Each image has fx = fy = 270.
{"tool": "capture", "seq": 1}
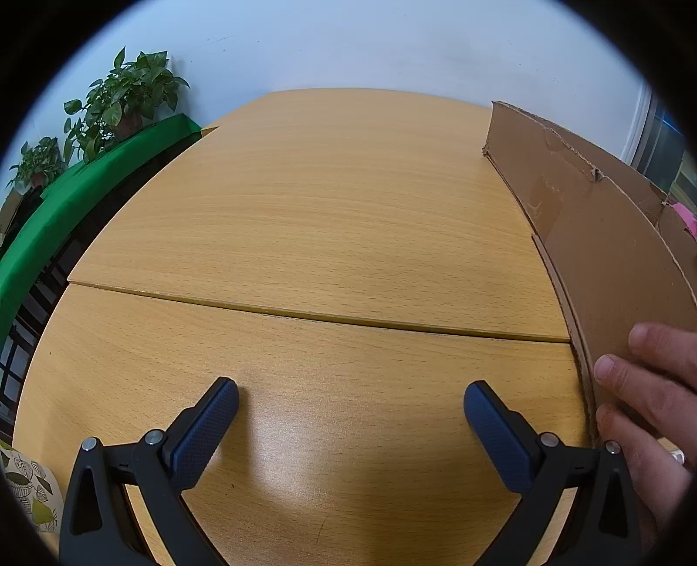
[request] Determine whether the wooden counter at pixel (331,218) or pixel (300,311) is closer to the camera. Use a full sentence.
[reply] Comparing the wooden counter at pixel (331,218) and pixel (300,311), the smaller distance from the camera belongs to pixel (300,311).
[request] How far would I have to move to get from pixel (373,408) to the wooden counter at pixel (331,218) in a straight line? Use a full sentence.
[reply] As the crow flies, pixel (373,408) to the wooden counter at pixel (331,218) is 13.4 centimetres.
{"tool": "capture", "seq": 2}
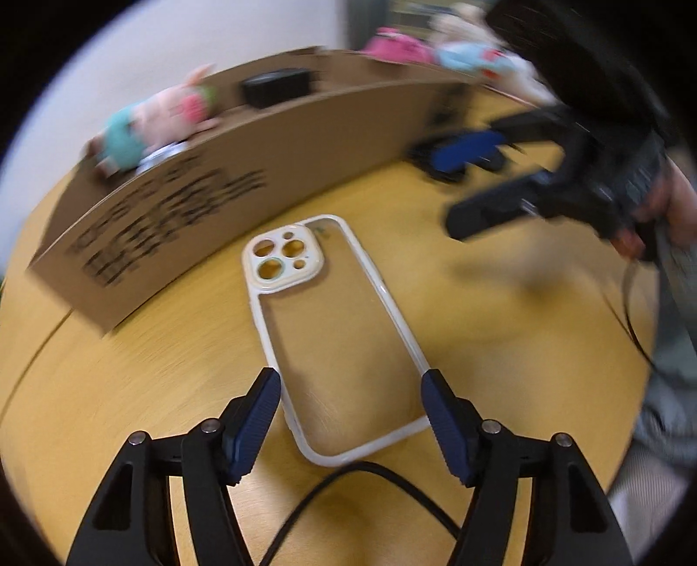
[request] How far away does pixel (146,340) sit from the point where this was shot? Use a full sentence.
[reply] The distance between the lens and pixel (146,340) is 13.9 centimetres.
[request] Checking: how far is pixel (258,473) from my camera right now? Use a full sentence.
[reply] The distance between the camera and pixel (258,473) comes out to 10.6 centimetres.
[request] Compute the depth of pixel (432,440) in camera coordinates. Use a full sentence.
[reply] Pixel (432,440) has a depth from the camera of 11.3 centimetres.
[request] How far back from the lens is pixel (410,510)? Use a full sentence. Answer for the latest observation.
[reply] Measured from the camera, pixel (410,510) is 9.5 centimetres away.
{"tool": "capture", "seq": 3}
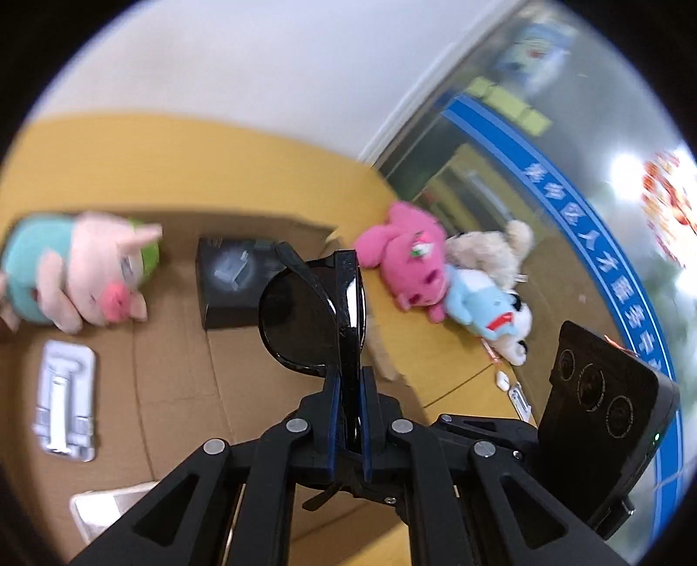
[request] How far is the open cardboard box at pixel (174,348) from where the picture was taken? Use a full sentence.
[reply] The open cardboard box at pixel (174,348) sits 21.8 centimetres from the camera.
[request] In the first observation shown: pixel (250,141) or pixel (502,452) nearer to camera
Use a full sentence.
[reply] Measured from the camera, the closer of pixel (250,141) and pixel (502,452) is pixel (502,452).
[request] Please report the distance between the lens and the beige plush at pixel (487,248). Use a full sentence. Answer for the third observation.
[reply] The distance between the camera and the beige plush at pixel (487,248) comes out to 47.7 centimetres.
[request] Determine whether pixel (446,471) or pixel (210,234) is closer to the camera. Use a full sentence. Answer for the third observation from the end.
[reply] Between pixel (446,471) and pixel (210,234), the one closer to the camera is pixel (446,471).
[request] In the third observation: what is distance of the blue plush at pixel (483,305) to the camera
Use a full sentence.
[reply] The blue plush at pixel (483,305) is at a depth of 46.0 centimetres.
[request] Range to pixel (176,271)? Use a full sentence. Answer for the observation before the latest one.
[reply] The estimated depth of pixel (176,271) from the camera is 15.7 centimetres.
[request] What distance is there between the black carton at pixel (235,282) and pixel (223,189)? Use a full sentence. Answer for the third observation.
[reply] The estimated distance from pixel (223,189) to the black carton at pixel (235,282) is 24.2 centimetres.
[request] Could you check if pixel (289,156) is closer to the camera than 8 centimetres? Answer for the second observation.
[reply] No.
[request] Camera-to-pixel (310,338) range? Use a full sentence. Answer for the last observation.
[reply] The estimated depth of pixel (310,338) from the camera is 12.5 centimetres.
